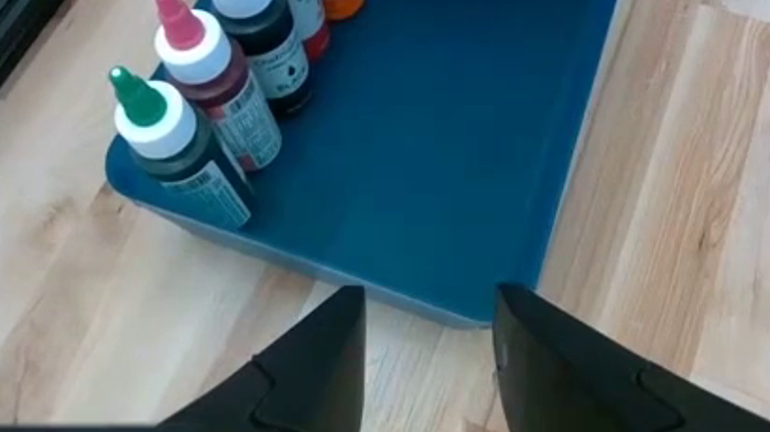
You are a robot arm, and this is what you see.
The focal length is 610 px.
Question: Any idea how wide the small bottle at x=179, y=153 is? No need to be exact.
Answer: 3 cm

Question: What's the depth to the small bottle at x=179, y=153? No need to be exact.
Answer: 24 cm

